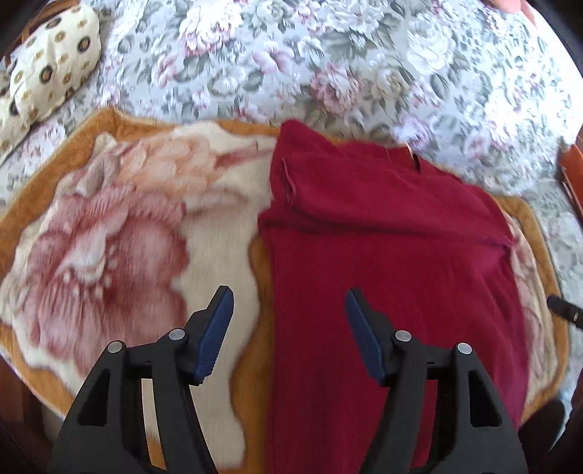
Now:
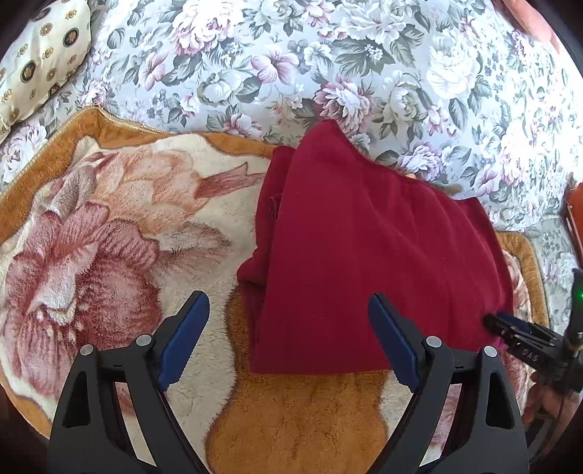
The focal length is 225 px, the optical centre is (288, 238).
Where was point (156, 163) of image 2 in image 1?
[176, 147]
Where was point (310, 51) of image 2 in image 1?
[303, 44]
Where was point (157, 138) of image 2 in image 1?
[173, 128]
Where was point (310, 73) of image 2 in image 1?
[305, 63]
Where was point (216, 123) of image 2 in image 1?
[226, 113]
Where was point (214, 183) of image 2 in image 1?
[230, 158]
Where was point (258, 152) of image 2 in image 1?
[265, 133]
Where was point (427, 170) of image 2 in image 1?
[418, 139]
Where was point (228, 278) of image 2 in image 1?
[249, 227]
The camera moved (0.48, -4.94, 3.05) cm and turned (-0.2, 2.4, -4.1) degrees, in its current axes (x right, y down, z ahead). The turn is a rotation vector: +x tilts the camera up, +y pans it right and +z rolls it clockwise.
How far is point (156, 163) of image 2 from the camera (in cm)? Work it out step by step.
Match in image 1: (176, 147)
Lens distortion: too large to triangulate
Estimated depth ≈ 24.2 cm
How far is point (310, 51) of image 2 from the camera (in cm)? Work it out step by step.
Match in image 1: (303, 44)
Lens distortion: too large to triangulate
Estimated depth ≈ 22.5 cm
